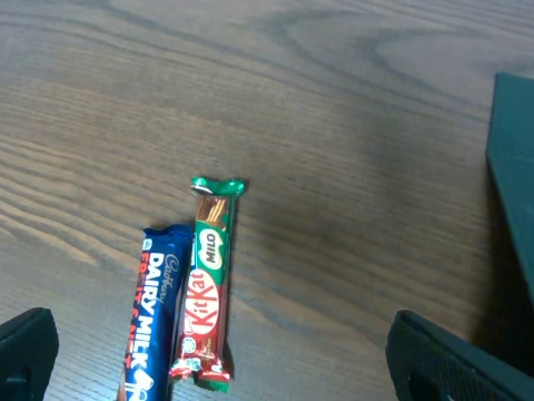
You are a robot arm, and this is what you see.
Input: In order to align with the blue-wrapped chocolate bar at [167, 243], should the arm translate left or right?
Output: left
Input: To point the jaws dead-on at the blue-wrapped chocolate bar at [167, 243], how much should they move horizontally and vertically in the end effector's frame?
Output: left by 0.035 m; down by 0.064 m
